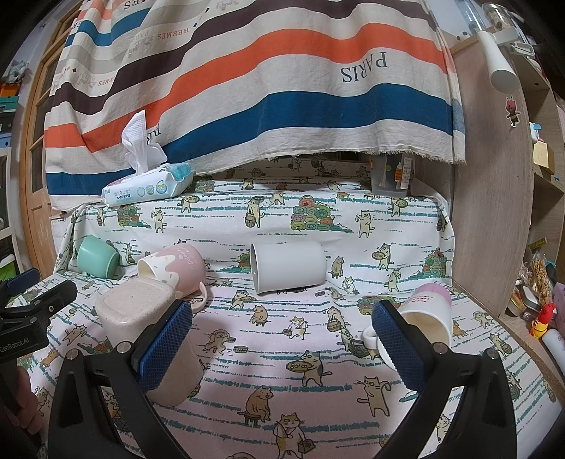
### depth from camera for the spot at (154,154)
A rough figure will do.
Somewhere near 40 cm.

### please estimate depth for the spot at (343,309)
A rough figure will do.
The spot at (343,309) sits about 30 cm away.

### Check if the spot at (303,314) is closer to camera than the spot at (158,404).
No.

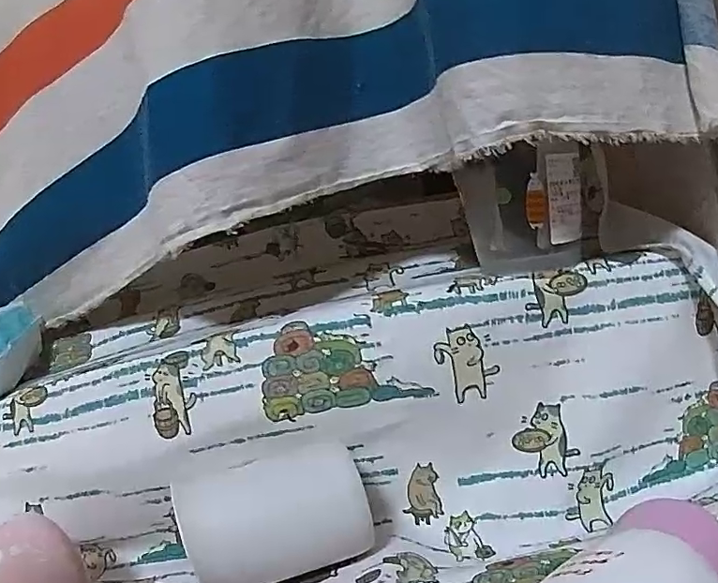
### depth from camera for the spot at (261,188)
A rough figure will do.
Somewhere near 35 cm.

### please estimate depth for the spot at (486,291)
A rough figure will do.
The spot at (486,291) sits about 37 cm away.

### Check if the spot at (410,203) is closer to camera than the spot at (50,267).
No.

